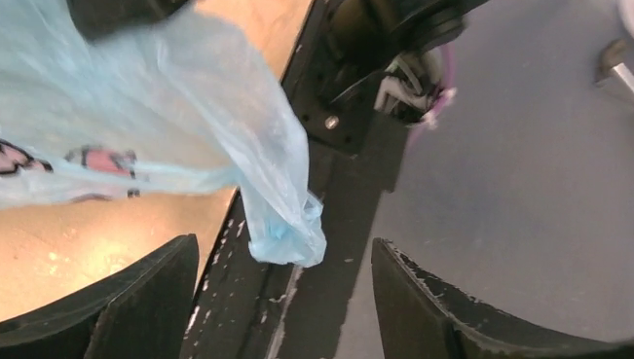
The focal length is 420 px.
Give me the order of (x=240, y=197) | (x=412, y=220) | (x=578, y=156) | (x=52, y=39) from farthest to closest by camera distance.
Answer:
(x=578, y=156), (x=412, y=220), (x=240, y=197), (x=52, y=39)

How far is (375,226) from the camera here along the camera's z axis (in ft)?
1.156

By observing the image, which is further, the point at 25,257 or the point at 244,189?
the point at 25,257

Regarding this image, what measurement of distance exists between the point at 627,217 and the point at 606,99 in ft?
0.488

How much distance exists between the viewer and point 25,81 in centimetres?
19.8

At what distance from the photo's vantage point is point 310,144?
337 mm

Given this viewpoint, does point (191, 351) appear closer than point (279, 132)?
No

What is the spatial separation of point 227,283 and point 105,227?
0.294 feet

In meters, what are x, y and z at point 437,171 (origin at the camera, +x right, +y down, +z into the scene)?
(0.112, -0.007, 0.393)

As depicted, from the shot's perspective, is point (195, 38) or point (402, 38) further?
point (402, 38)

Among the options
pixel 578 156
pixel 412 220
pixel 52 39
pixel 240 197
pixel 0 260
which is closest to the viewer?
pixel 52 39

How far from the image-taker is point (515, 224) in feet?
1.393

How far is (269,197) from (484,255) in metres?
0.275

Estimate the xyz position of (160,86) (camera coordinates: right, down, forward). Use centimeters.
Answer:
(-7.9, -4.7, 20.6)

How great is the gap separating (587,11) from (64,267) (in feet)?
2.133

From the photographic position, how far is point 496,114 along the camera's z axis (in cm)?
44.1

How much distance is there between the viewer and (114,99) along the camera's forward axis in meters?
0.210

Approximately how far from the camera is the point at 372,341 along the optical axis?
0.332 meters

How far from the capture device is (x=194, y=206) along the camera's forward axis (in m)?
0.297

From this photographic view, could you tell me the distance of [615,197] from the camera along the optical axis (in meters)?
0.506

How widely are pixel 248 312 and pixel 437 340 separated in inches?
9.27

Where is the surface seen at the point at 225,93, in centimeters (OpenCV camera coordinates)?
(-4.5, -4.2, 20.3)

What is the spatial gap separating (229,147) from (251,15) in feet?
0.622
